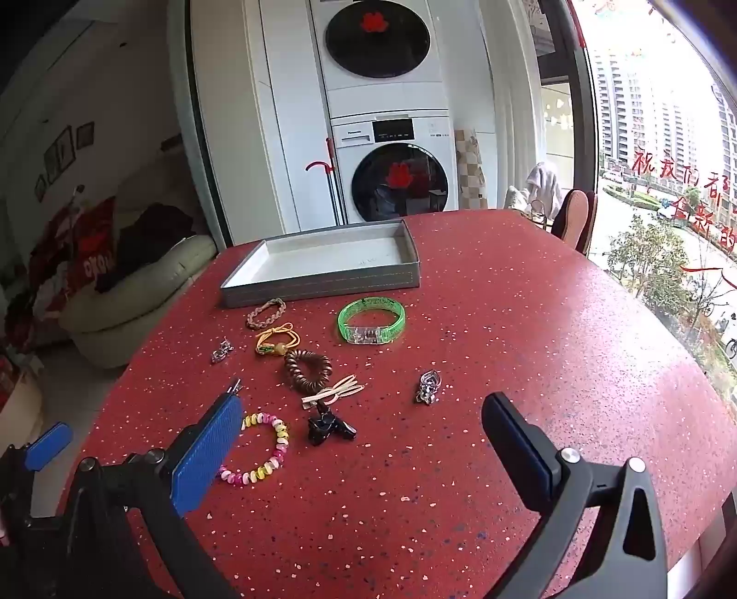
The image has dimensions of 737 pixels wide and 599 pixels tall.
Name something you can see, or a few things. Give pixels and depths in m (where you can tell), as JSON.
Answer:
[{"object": "shallow grey tray", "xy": [323, 284], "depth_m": 0.376}, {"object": "green bangle", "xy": [371, 320]}, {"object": "brown coil tie", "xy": [307, 369]}, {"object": "pink-yellow bracelet", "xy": [263, 449]}, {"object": "silver charm", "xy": [429, 387], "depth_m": 0.227}]

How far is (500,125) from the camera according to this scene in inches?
39.80

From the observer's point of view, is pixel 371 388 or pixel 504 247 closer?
pixel 371 388

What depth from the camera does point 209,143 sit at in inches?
36.44

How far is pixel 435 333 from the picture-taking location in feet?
0.957

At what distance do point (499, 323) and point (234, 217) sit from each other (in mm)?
1194

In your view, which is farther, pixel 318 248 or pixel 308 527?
pixel 318 248

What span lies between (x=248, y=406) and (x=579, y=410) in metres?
0.299

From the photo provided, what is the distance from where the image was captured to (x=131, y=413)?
0.804ft

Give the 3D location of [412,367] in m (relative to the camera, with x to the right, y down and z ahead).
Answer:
(0.048, 0.048, 0.258)

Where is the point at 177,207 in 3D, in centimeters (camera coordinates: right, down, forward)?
(-103.6, -60.8, 127.3)

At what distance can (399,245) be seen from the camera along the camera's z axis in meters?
0.497

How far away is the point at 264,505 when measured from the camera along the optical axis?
0.161 meters

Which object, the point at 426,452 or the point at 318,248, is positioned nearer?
the point at 426,452

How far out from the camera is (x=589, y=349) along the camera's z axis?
0.742 ft

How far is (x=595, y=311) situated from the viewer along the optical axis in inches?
10.57

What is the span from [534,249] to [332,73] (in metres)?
1.256

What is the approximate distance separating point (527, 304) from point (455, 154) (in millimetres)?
1258
